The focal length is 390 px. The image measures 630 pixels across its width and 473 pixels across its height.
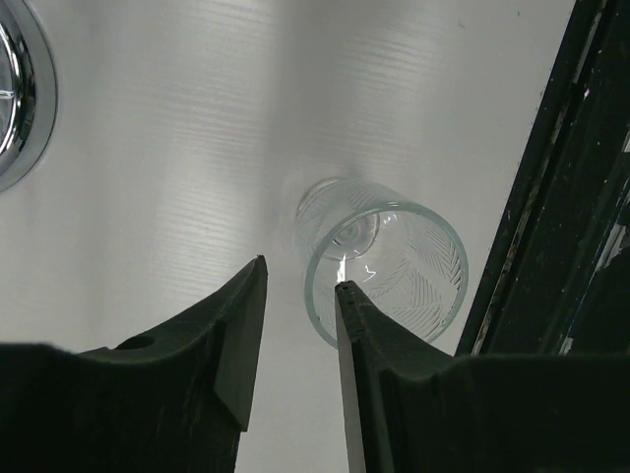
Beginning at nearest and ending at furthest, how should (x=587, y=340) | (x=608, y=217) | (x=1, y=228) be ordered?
(x=1, y=228), (x=608, y=217), (x=587, y=340)

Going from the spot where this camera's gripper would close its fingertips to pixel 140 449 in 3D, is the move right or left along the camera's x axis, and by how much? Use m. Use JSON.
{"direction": "left", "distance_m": 0.016}

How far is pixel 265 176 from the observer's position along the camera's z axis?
0.244m

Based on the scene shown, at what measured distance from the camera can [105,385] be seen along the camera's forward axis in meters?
0.040

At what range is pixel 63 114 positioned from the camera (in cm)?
22.0

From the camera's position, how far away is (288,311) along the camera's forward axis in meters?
0.273

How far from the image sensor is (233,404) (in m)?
0.092

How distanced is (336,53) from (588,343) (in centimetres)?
30.0

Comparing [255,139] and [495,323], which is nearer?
[255,139]

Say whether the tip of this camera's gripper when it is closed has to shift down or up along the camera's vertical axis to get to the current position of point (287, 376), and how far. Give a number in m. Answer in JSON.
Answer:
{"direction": "down", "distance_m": 0.083}

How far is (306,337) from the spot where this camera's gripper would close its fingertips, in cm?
14.1

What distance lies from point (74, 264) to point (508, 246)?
30.0cm

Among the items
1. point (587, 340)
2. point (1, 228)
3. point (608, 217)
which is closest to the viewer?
point (1, 228)

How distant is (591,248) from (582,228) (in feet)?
0.063

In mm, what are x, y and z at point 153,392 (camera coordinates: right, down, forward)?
(-19, 18, 45)

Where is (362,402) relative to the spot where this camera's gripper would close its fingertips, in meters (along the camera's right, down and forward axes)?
(0.016, 0.016, -0.068)

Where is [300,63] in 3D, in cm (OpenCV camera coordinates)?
(-1.0, -10.5, 22.8)

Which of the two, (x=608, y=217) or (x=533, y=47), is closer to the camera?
(x=533, y=47)

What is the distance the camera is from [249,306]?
0.387 feet

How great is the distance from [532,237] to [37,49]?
0.335 meters

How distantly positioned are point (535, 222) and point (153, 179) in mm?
266

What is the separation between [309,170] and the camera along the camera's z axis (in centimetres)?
24.7

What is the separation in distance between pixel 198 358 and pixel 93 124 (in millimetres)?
205

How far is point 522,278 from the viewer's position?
293mm

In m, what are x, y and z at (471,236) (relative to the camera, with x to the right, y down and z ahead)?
(0.110, -0.004, 0.275)

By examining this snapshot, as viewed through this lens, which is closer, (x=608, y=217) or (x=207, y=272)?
(x=207, y=272)

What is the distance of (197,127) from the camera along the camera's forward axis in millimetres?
231
